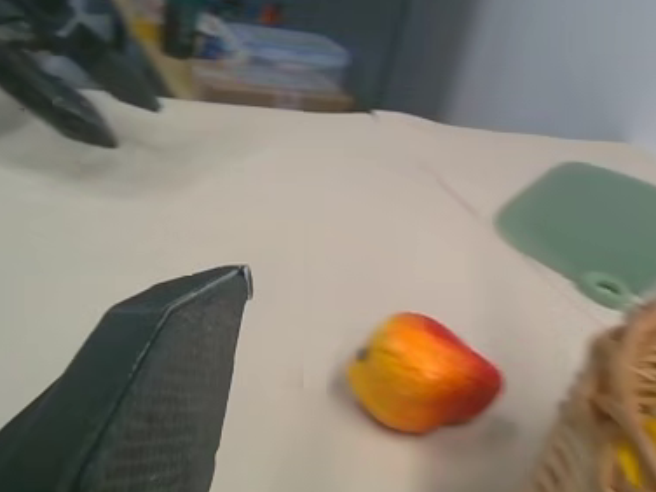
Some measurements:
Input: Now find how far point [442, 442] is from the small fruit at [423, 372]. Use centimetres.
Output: The 3D distance between the small fruit at [423, 372] and point [442, 442] comes to 5.3 centimetres.
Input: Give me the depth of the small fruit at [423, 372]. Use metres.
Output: The estimated depth of the small fruit at [423, 372] from the camera is 0.293 metres.
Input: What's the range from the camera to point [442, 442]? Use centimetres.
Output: Along the camera's viewing axis, point [442, 442] is 32.5 centimetres out.
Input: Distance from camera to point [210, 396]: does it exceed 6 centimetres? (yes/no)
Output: yes
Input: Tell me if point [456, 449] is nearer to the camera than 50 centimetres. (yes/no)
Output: yes
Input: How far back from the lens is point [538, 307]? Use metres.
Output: The range from the camera to point [538, 307] is 0.458 metres.
